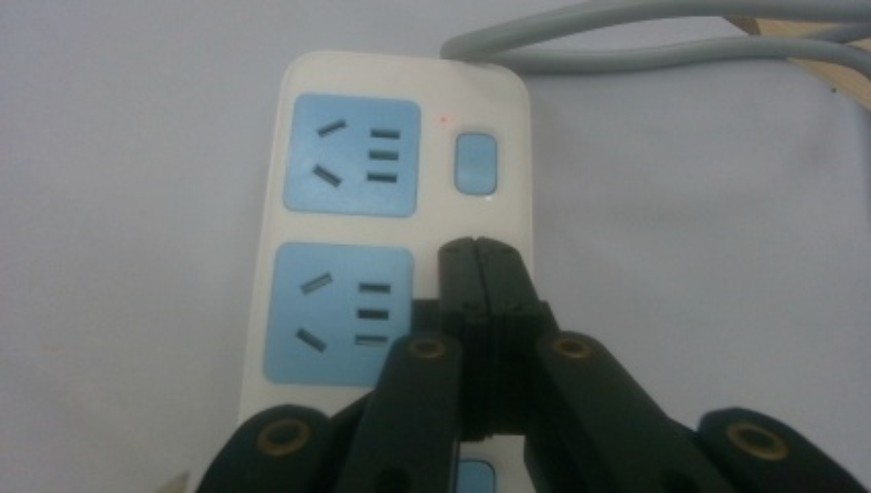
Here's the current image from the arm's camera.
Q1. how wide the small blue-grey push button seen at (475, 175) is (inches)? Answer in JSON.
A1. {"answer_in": 0.4}

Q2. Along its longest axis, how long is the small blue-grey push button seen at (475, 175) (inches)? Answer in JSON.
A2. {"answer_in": 0.7}

